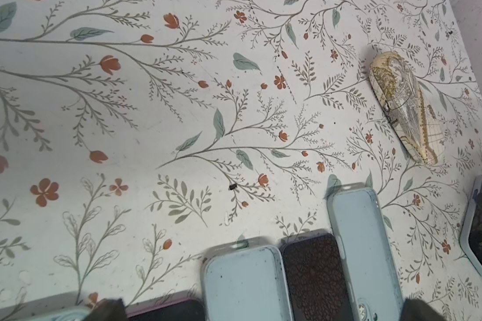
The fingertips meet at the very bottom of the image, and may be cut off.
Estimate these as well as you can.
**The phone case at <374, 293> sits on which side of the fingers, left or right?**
Right.

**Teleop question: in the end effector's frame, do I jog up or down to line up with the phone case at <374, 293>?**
Down.

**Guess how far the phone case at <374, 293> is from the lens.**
31.2 cm.

